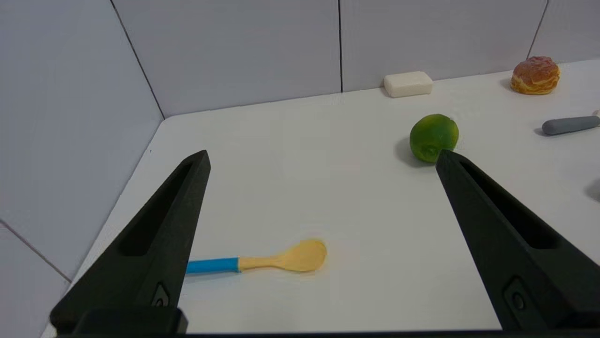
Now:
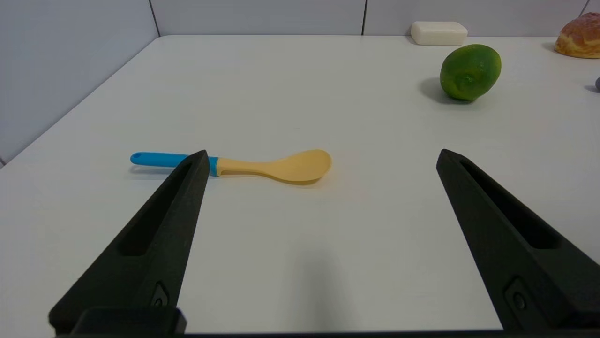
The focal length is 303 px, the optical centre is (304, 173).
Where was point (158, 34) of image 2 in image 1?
[163, 117]
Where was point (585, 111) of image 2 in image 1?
[533, 160]
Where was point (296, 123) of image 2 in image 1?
[295, 207]
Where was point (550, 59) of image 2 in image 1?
[506, 99]
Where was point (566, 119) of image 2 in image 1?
[517, 171]
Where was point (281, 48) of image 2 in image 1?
[272, 118]
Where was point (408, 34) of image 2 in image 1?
[381, 85]
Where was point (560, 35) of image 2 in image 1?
[513, 76]
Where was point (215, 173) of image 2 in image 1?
[237, 271]
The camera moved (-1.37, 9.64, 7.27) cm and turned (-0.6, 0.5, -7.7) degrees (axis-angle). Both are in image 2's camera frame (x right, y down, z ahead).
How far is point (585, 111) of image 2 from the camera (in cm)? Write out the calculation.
Same point in image 1: (533, 160)
Lens distortion: small
Corrected for the turn = (533, 160) rotated by (0.6, -0.5, 7.7) degrees = (529, 187)
Parallax in y = 187 - 111 = 76 px
Pixels from centre = 187 - 173 = 14 px
Depth = (focal length · move down - pixels from centre · move ahead) / parallax = (303 · 9.64 - 14 · 7.27) / 76 = (2920.92 - 101.78) / 76 = 2819.14 / 76 = 37.1 cm
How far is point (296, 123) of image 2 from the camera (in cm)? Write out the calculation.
Same point in image 1: (295, 207)
Lens distortion: small
Corrected for the turn = (295, 207) rotated by (0.6, -0.5, 7.7) degrees = (288, 202)
Parallax in y = 202 - 123 = 79 px
Pixels from centre = 202 - 173 = 29 px
Depth = (focal length · move down - pixels from centre · move ahead) / parallax = (303 · 9.64 - 29 · 7.27) / 79 = (2920.92 - 210.83) / 79 = 2710.09 / 79 = 34.3 cm
